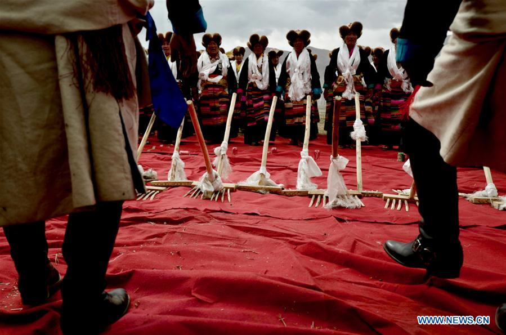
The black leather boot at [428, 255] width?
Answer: 129 mm
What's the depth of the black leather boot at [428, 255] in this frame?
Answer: 1618 mm
